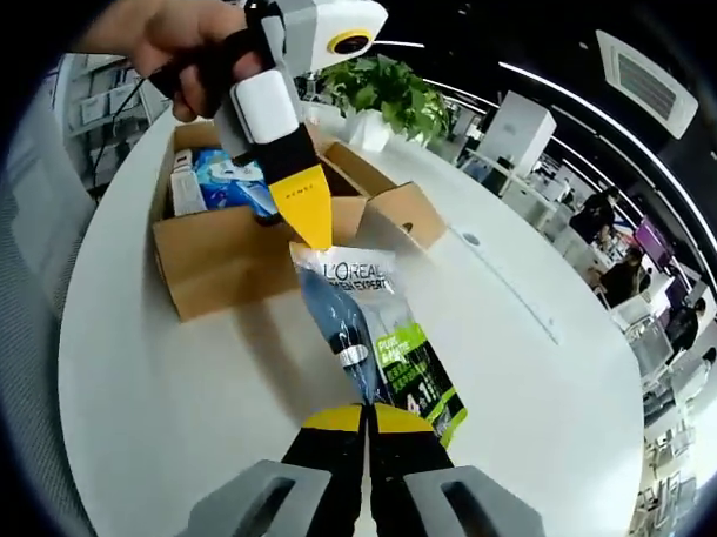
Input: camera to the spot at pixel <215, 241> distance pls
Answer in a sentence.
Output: Its depth is about 133 millimetres.
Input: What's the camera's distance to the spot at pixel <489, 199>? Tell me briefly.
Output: Depth: 793 millimetres.
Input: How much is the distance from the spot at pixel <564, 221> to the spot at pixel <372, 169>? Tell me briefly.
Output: 2857 millimetres
